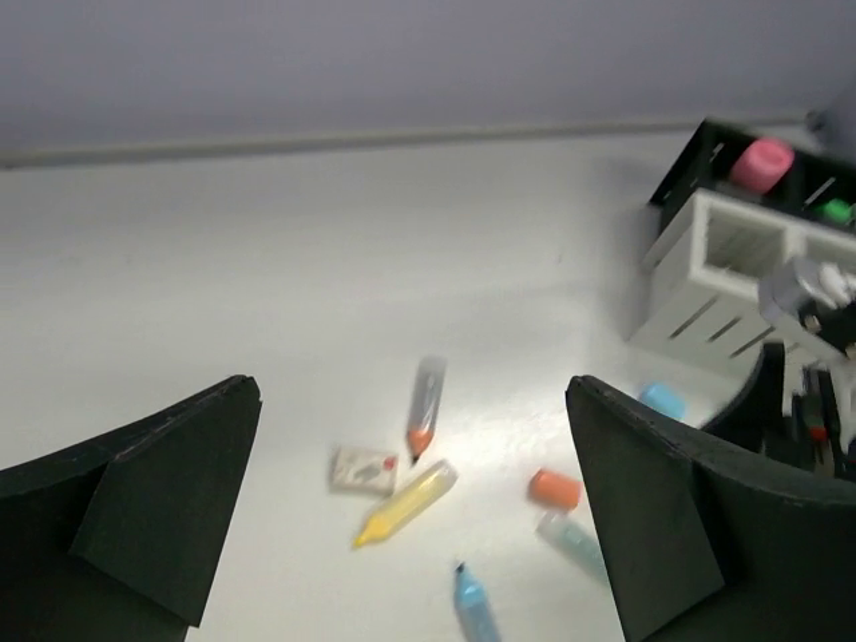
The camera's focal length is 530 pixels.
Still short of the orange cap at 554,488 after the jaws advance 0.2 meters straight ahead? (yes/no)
no
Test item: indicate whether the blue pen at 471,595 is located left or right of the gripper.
right
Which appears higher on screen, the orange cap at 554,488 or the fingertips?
the fingertips
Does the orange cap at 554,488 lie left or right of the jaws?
right
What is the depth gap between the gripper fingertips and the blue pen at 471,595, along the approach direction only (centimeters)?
1.3 centimeters
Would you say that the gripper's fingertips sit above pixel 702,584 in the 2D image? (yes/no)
yes
